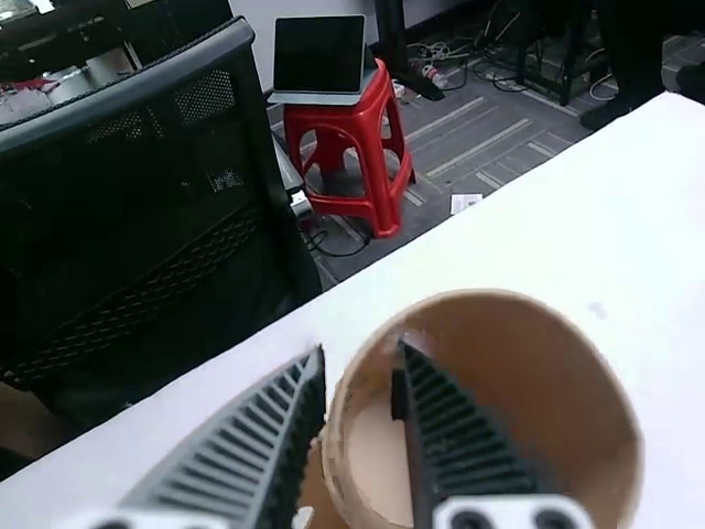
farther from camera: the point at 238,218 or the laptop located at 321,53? the laptop located at 321,53
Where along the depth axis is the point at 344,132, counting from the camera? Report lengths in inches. 52.9 inches
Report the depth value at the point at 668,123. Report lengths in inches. 21.0 inches
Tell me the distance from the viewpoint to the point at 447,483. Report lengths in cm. 8.4 centimetres
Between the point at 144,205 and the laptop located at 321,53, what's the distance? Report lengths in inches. 34.4 inches
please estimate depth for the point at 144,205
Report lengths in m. 0.577 metres
